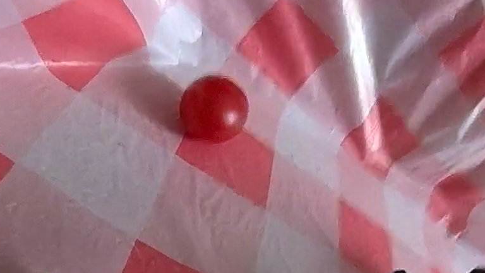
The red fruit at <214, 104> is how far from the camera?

19.5 cm

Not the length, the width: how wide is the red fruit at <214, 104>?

3.6 cm

